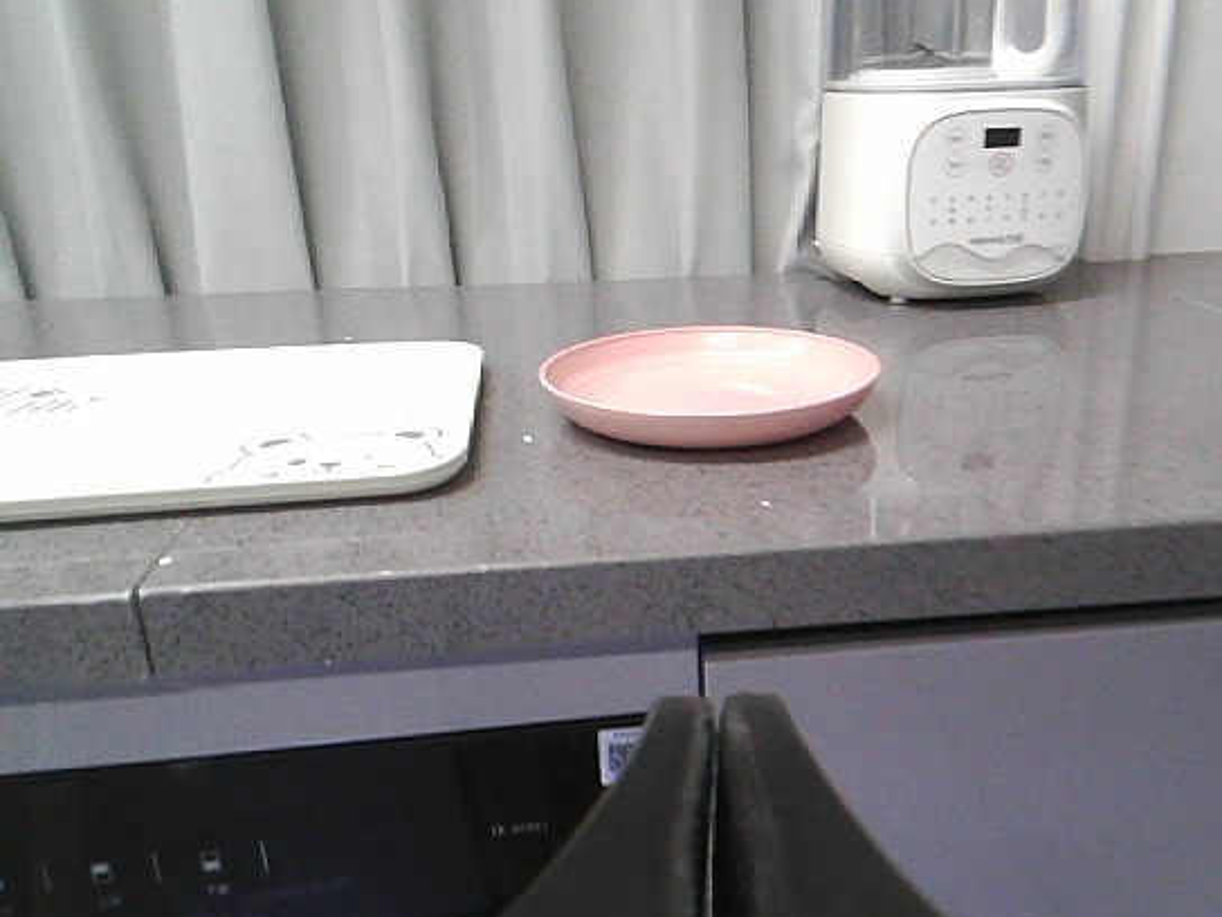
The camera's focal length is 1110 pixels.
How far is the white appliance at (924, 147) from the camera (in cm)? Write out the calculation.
Physical size ≈ 21.7 cm
Opposite edges: (821, 147), (1083, 147)
Size in the image = 1083 - 821 = 262 px
Depth = focal length · physical size / size in the image = 1110 · 21.7 / 262 = 91.9 cm
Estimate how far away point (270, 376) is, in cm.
72.2
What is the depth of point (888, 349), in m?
0.788
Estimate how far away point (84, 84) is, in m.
0.936
